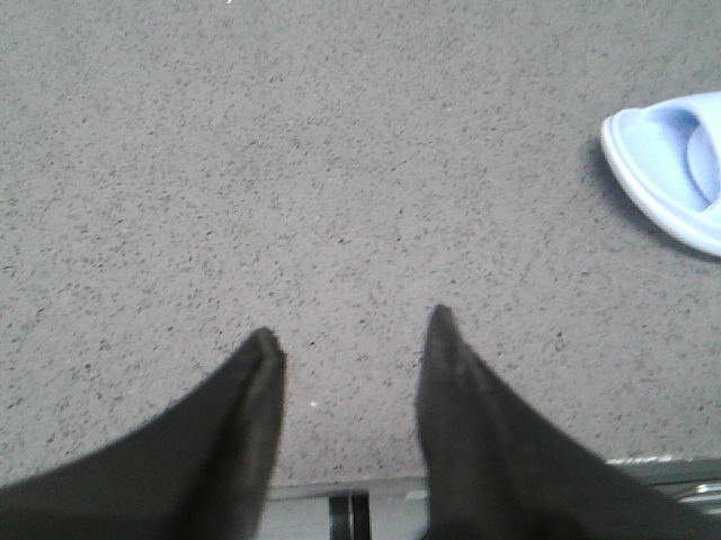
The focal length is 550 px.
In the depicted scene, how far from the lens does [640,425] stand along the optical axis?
0.262 metres

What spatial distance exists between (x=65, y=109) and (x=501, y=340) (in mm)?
322

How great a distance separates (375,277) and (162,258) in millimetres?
121

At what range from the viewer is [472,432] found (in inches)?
3.53

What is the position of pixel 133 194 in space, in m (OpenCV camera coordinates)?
(-0.139, -0.031, 0.339)

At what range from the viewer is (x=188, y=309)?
296 mm

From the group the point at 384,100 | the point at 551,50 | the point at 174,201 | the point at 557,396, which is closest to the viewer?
the point at 557,396

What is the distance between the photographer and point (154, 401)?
27.0 cm

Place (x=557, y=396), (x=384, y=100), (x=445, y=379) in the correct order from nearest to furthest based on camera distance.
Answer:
(x=445, y=379) < (x=557, y=396) < (x=384, y=100)

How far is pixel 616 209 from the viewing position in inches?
12.91

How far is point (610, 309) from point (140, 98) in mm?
327

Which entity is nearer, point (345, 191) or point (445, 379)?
point (445, 379)

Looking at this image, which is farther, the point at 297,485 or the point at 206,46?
the point at 206,46

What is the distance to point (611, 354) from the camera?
0.280m

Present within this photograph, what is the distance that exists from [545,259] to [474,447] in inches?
9.46

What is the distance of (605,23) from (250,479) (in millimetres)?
438

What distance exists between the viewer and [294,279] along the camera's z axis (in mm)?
305

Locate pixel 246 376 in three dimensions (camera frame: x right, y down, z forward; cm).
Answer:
(-2.0, 2.3, 9.6)

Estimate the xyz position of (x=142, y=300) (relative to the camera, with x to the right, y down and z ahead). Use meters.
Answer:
(-0.118, 0.030, 0.300)

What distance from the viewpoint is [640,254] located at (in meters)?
0.312

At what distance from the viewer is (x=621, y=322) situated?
0.290m

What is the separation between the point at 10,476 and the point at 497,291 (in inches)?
9.88

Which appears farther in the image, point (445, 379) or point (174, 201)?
point (174, 201)
